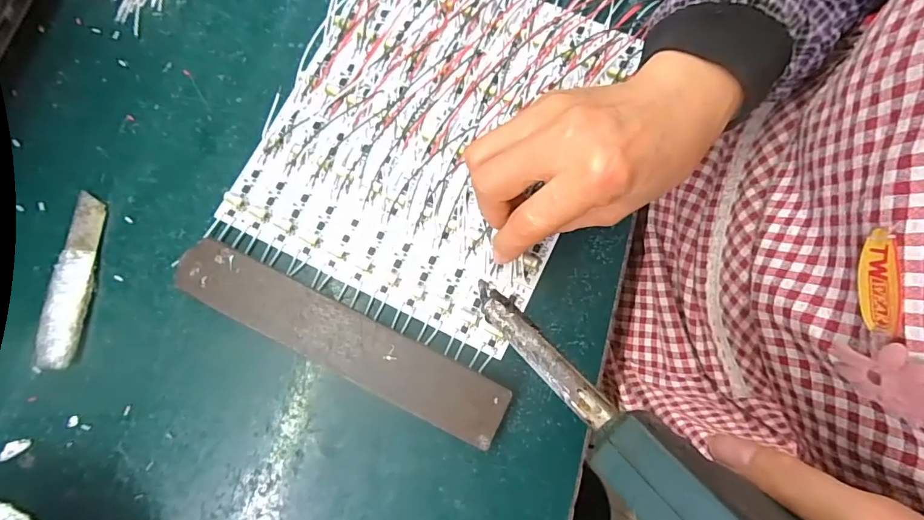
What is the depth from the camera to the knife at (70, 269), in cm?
27.2
